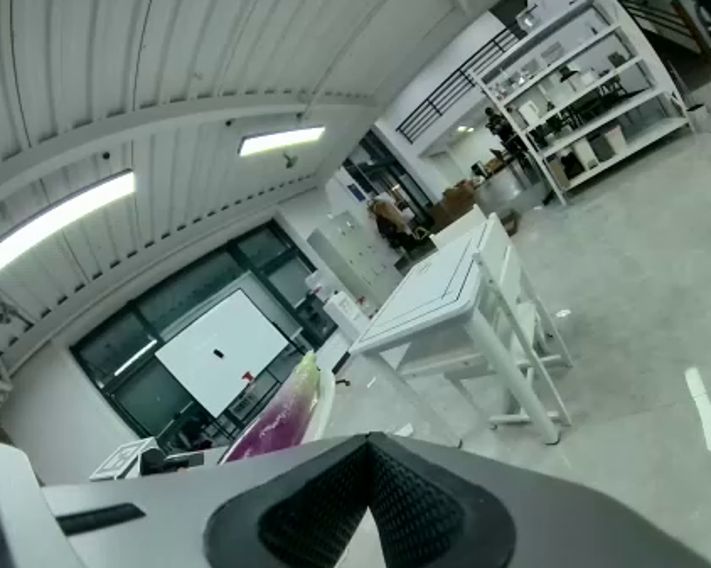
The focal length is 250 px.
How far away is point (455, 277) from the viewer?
75.4 cm

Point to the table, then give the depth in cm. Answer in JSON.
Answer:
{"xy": [447, 285], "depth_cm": 75.2}

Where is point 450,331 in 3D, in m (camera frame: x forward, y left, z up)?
(0.861, -0.344, -0.167)

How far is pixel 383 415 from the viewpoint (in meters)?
1.62

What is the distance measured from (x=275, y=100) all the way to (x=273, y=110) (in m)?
0.10

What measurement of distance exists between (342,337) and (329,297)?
2.142ft

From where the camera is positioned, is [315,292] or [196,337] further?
[315,292]

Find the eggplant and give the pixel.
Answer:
(270,423)

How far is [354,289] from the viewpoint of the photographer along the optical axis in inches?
141.05

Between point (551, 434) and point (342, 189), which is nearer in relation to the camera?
point (551, 434)

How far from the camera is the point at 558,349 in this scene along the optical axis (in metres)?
0.87

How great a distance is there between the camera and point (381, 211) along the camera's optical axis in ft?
14.17

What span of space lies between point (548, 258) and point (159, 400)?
389.2cm

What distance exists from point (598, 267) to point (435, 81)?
5.01 meters

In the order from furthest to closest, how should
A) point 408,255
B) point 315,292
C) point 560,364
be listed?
point 408,255 > point 315,292 > point 560,364

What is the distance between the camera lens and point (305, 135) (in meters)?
2.40

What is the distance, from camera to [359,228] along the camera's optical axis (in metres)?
3.86

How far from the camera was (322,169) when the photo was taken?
13.326 feet

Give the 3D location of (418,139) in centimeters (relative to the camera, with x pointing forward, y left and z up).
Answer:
(495.3, -126.8, 308.3)
